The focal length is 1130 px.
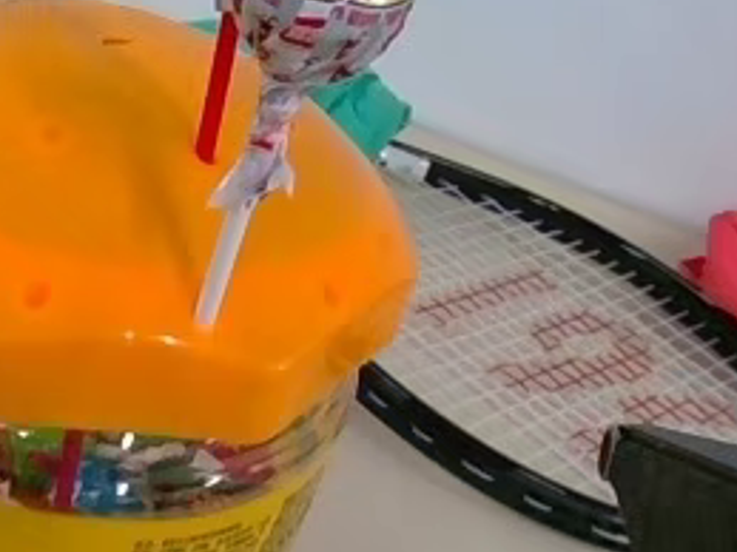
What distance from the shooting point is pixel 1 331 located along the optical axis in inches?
7.34

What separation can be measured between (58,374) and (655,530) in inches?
4.70

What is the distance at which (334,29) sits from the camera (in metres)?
0.166

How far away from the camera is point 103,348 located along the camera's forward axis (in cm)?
19.1

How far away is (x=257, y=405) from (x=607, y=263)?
51.5cm

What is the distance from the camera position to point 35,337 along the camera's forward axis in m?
0.188

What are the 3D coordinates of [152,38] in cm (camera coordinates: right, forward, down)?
(-4.7, 24.6, -5.1)

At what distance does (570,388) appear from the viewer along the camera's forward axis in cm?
56.4

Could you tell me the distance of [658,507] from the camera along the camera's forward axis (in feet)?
0.328

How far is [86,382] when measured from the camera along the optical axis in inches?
7.57

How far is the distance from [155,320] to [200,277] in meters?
0.012

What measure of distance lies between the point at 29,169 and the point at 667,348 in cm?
48.6

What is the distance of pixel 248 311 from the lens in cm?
20.3

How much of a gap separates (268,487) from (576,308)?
429 mm

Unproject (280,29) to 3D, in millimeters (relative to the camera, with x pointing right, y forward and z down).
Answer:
(-13, 166, -35)

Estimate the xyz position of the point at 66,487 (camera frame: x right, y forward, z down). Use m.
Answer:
(-0.057, 0.204, 0.040)

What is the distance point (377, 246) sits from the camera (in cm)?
23.3
